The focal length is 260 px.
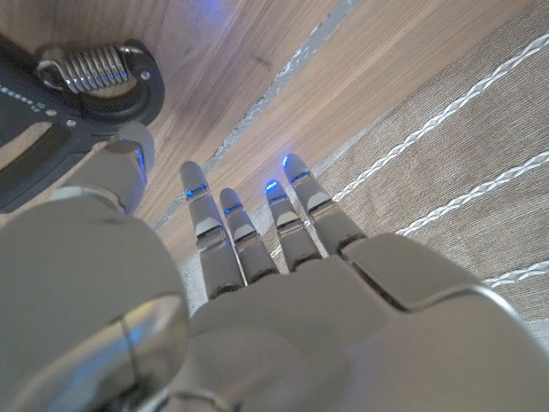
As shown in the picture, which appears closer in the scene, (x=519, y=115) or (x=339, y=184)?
(x=519, y=115)

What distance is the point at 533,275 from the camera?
0.334 m

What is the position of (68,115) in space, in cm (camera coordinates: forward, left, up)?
(13.2, 11.1, 4.5)

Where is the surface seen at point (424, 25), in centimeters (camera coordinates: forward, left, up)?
(25.8, -14.3, 15.8)

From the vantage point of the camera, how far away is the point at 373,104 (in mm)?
370

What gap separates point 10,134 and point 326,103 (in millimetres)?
275

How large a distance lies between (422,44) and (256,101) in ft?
0.634

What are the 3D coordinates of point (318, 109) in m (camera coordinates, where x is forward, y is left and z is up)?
(0.306, -0.051, 0.104)

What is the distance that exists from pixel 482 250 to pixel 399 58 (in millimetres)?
259

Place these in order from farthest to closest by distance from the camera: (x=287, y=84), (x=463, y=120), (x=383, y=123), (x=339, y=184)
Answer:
(x=339, y=184), (x=383, y=123), (x=463, y=120), (x=287, y=84)

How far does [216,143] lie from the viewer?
0.269 metres

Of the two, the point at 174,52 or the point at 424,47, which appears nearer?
the point at 174,52

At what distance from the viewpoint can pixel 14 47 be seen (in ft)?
0.362

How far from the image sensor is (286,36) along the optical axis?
0.608ft

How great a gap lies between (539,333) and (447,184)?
0.652 ft

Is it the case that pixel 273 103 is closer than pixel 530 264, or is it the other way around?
pixel 273 103

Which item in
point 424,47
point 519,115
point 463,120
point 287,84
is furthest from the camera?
point 463,120

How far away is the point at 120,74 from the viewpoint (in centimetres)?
13.5

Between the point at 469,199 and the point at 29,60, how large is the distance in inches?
18.05

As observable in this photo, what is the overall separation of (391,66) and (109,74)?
284mm

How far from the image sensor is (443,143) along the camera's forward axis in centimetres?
38.0

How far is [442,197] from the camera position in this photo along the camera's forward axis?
38.6 centimetres

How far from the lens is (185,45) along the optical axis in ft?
0.504
